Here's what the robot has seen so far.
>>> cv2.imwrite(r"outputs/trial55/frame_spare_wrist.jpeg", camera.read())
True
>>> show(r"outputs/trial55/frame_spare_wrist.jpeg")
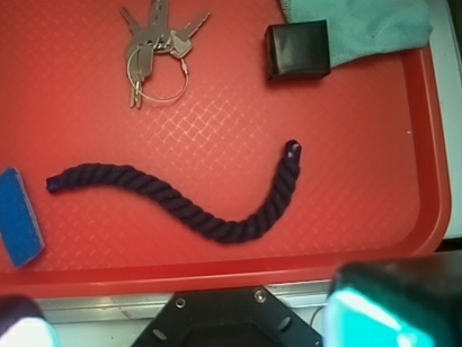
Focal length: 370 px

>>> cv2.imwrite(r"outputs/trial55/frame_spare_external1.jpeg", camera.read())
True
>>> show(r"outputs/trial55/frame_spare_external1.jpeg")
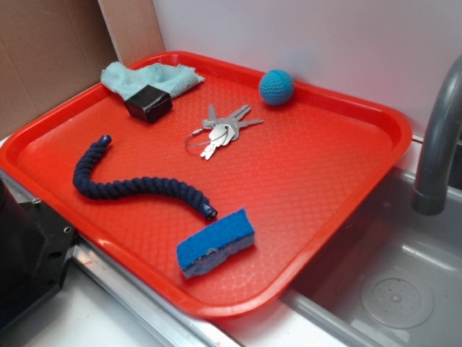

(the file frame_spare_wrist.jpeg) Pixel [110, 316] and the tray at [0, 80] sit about 20.5 cm from each other.
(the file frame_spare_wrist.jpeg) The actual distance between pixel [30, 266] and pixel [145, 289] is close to 9.3 cm.
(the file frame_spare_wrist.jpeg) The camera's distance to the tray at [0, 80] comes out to 27.7 cm.
